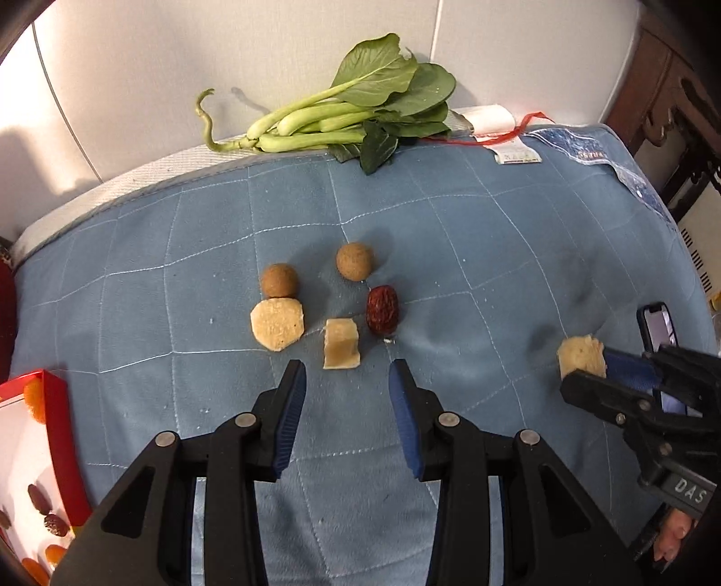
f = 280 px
<question>In this wrist-camera shot, is the blue quilted cloth at pixel (501, 261) to the right or the left of the wrinkled red date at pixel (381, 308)?</question>
<answer>right</answer>
<question>if the fingers only open to 3 centimeters, is the wrinkled red date narrow enough for them? Reply YES or NO.</question>
<answer>YES</answer>
